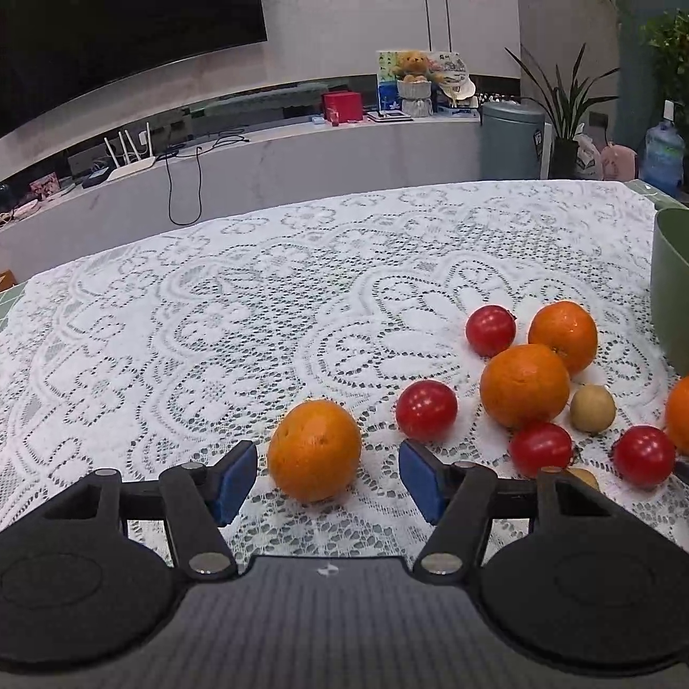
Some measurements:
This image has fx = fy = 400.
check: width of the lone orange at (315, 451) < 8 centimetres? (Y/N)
Y.

